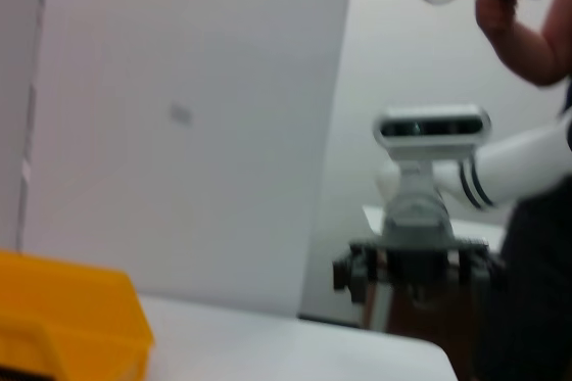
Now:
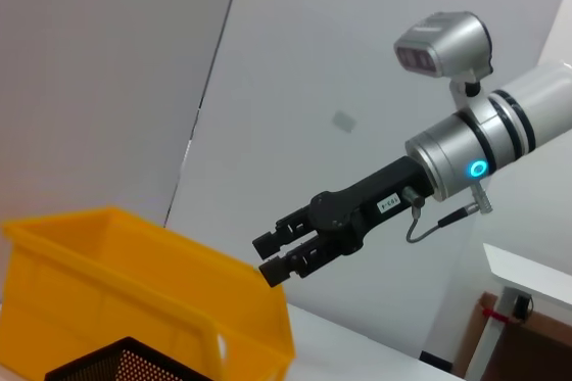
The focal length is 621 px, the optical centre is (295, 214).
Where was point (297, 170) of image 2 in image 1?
[141, 164]
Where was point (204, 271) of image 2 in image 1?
[44, 279]
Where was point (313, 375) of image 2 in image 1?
[186, 357]
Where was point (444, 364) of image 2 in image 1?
[351, 325]
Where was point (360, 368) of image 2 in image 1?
[234, 340]
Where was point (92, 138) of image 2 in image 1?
out of view
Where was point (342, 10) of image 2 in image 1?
[150, 1]
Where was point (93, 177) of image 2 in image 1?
out of view
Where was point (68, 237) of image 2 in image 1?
out of view
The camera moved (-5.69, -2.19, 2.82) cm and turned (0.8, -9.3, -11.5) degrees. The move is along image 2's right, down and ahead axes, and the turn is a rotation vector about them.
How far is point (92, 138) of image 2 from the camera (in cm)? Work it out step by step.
Match in image 1: out of view, so can't triangulate
Depth by eye ≈ 63.3 cm
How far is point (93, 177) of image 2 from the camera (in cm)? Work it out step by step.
Match in image 1: out of view, so can't triangulate
Depth by eye ≈ 66.4 cm
